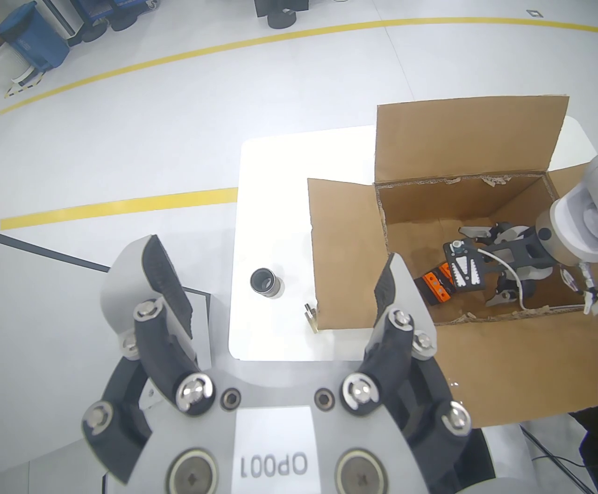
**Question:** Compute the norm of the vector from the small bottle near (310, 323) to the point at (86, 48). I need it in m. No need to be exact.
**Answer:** 3.74 m

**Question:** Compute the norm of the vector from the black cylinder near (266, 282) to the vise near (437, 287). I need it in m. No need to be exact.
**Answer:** 0.33 m

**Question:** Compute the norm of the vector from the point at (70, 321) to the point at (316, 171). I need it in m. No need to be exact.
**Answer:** 0.64 m

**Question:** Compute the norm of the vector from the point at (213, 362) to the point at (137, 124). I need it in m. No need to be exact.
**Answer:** 1.75 m

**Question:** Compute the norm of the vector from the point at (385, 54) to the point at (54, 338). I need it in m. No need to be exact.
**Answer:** 2.31 m

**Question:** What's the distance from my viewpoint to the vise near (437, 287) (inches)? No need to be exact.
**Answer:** 16 in

